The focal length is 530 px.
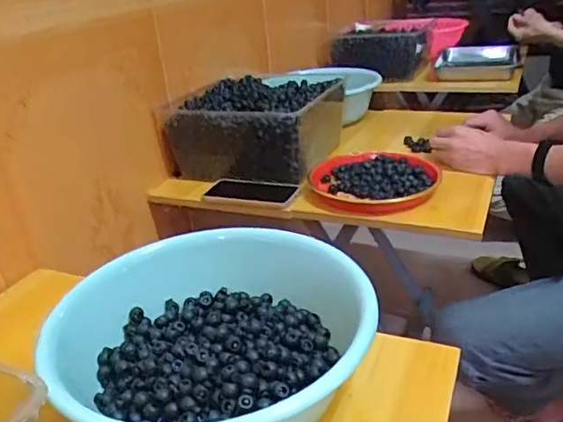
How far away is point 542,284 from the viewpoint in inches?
32.79

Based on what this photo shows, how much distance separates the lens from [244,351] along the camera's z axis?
0.512 metres

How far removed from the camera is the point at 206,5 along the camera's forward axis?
43.78 inches

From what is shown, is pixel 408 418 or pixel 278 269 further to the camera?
pixel 278 269

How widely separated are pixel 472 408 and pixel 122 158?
838mm

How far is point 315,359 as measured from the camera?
51.1 centimetres

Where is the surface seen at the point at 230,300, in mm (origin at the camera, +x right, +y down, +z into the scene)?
(-57, 100, 599)

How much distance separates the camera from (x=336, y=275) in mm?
560

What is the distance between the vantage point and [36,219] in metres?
0.779

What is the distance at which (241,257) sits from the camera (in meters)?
0.612

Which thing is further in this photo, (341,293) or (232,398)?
(341,293)

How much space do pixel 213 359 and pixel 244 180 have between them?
505 millimetres

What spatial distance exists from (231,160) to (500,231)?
3.056ft

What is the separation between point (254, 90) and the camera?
1062 millimetres

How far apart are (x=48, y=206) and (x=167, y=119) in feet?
0.916

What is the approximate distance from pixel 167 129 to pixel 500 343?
0.650m

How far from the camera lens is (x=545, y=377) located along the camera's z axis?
2.601 ft

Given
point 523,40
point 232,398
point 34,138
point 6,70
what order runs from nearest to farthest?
point 232,398
point 6,70
point 34,138
point 523,40

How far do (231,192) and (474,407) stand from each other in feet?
2.161

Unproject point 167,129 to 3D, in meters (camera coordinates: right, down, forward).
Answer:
(-0.208, -0.148, 0.969)

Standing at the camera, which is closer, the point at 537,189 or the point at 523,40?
the point at 537,189

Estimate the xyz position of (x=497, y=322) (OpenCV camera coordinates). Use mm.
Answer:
(316, 164, 791)

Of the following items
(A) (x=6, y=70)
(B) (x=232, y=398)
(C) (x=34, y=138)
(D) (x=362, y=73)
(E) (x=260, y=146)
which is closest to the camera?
(B) (x=232, y=398)
